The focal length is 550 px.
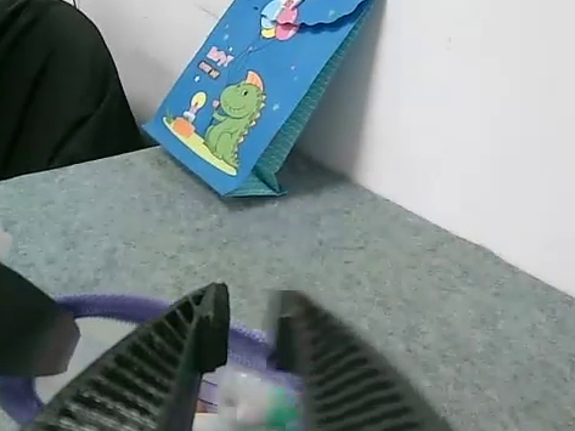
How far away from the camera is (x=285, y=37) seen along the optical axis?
58.2cm

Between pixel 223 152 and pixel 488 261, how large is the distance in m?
0.28

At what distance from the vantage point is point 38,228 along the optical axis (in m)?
0.50

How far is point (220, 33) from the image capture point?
0.65 meters

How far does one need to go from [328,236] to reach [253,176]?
0.10 m

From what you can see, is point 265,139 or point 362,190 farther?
point 362,190

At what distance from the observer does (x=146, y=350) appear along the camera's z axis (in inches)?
3.94

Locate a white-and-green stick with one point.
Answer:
(243, 409)

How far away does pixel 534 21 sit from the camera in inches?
17.14

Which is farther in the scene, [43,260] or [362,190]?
[362,190]

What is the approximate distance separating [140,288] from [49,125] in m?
0.51

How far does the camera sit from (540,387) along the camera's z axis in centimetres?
38.5

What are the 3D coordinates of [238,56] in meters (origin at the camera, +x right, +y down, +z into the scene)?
(-0.056, -0.182, 0.620)

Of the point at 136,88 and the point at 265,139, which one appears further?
the point at 136,88

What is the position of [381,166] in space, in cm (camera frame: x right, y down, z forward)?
(10.3, -5.4, 60.1)

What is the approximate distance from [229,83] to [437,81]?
0.23 metres

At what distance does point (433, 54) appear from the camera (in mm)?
513

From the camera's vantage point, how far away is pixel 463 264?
1.661 feet
